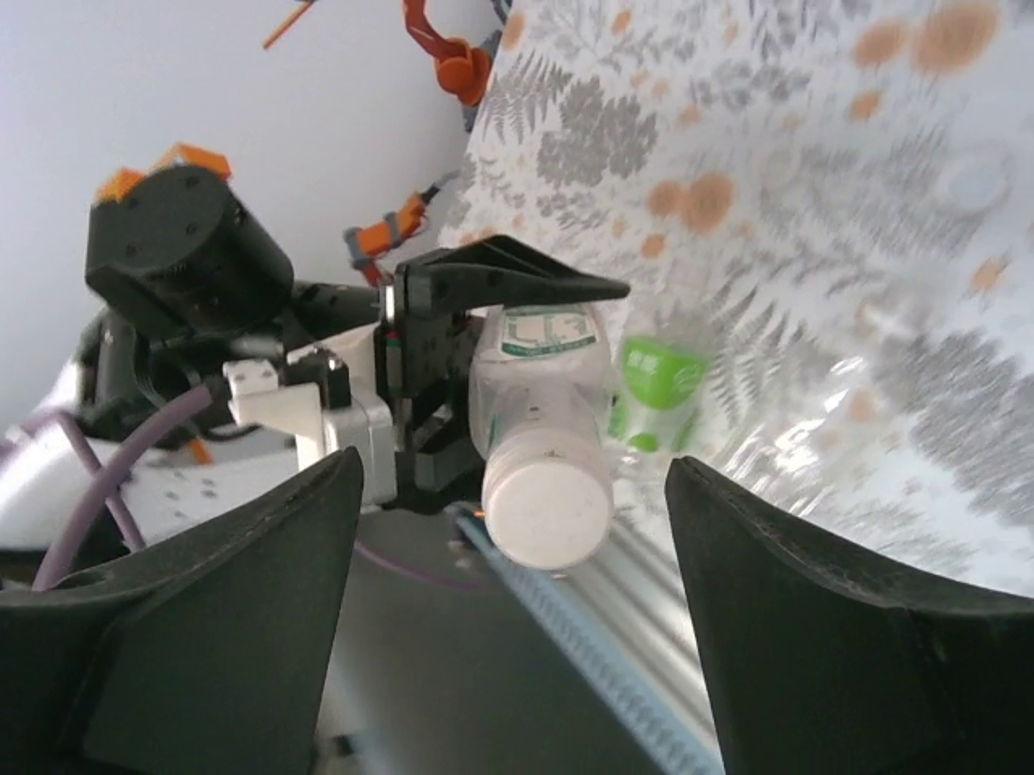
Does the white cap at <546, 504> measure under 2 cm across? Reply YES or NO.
NO
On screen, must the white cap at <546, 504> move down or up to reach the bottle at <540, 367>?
Up
